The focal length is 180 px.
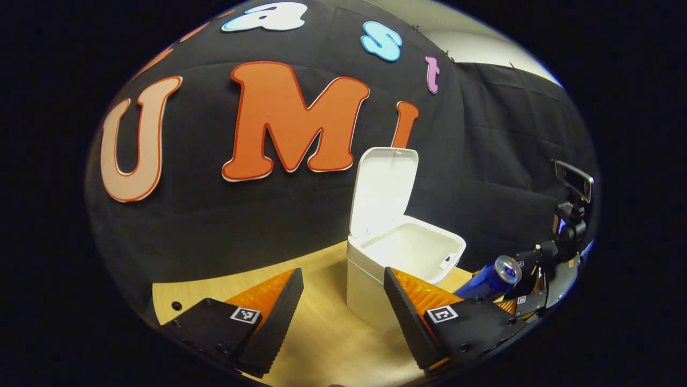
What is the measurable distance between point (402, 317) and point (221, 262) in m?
0.552

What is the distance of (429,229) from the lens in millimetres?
390

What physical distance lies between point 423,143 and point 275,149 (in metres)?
0.670

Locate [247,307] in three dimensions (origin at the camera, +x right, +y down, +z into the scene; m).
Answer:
(-0.061, 0.078, 0.074)

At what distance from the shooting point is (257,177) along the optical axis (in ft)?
1.238

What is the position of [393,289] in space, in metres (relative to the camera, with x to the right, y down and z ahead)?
(0.039, 0.083, 0.115)

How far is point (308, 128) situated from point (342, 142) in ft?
0.365

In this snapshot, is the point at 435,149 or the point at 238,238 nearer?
the point at 238,238

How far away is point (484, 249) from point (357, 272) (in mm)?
933

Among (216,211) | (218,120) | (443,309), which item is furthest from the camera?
(216,211)

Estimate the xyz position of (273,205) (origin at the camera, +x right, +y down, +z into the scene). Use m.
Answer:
(-0.200, 0.023, 0.453)

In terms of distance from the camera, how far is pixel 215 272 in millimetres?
389

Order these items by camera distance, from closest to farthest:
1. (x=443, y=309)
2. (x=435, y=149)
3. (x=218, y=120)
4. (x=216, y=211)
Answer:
(x=443, y=309) → (x=218, y=120) → (x=216, y=211) → (x=435, y=149)

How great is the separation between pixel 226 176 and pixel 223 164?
34 millimetres

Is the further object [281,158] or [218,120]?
[281,158]

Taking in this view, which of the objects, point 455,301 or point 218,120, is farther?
point 218,120

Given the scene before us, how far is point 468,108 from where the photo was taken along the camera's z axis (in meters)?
0.723

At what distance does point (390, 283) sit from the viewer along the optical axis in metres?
0.126

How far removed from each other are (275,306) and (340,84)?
51.9cm

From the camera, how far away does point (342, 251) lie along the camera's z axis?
0.718 m

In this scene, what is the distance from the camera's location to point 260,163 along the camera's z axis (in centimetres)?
36.5

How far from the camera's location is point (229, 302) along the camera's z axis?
0.241 feet

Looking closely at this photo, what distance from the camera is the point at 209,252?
14.83 inches
